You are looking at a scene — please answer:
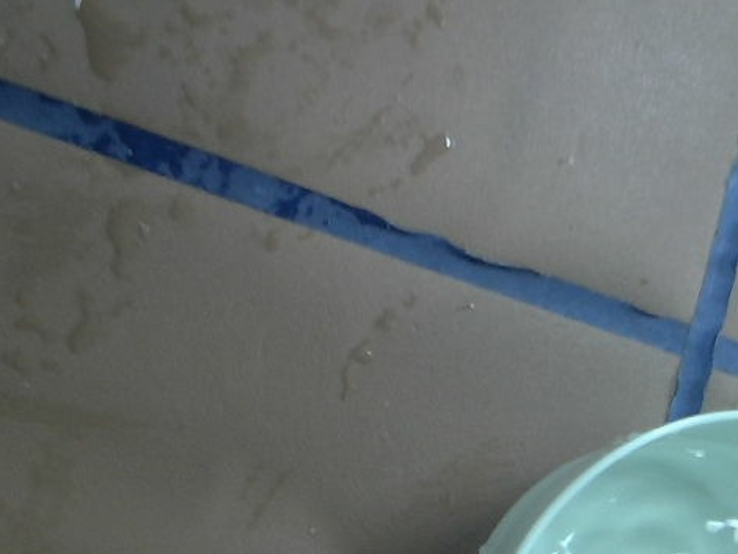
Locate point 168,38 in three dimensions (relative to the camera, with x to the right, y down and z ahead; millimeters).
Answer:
(-53, -63, 201)

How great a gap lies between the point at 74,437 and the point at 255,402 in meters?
0.04

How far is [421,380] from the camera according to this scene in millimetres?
198

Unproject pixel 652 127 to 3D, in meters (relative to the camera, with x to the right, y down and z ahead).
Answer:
(0.084, -0.044, 0.213)

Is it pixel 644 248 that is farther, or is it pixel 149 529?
pixel 644 248

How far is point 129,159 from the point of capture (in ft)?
0.64

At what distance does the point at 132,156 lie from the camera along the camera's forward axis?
0.644 ft

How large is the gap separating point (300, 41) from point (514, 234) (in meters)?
0.08

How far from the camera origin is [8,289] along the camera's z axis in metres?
0.19

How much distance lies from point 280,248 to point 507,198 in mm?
65

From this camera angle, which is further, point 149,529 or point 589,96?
point 589,96

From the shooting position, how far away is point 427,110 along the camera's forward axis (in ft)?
0.68

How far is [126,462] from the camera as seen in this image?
0.19 m

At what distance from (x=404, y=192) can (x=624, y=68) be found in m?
0.08

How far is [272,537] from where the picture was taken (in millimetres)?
190

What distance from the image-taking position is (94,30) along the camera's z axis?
0.20m

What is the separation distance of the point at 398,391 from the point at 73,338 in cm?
8.5

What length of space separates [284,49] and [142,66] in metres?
0.04

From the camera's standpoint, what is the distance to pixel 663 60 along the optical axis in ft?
0.71

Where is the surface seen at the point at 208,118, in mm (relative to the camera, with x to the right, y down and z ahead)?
(-43, -42, 199)
